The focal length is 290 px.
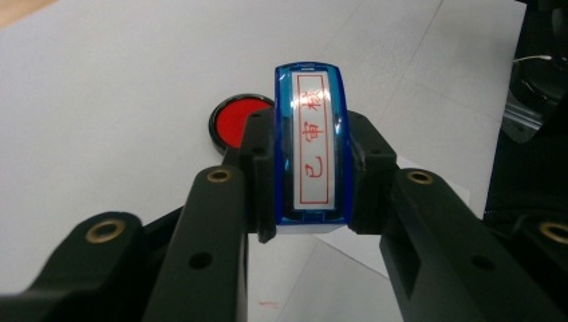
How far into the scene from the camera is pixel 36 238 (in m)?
0.200

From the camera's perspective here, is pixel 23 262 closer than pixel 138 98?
Yes

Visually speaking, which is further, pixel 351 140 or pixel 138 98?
pixel 138 98

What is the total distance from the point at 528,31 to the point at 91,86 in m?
0.978

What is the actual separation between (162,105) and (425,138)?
9.77 inches

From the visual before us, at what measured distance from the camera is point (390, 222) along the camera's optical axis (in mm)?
83

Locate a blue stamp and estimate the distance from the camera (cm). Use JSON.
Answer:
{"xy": [311, 146], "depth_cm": 9.7}

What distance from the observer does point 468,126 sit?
0.938ft

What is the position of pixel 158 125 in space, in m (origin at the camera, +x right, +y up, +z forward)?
(-0.111, 0.032, 0.258)

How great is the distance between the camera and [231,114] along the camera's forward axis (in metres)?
0.255

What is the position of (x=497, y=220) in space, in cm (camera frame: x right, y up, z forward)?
(18.1, -5.0, 24.4)

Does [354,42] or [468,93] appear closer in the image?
[468,93]

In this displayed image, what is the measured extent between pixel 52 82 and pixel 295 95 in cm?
28.7

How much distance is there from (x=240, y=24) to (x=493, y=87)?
294 mm

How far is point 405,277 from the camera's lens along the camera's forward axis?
73mm

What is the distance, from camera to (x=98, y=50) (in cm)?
30.1

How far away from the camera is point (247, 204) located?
0.258 ft

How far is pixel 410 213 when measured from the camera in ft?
0.227
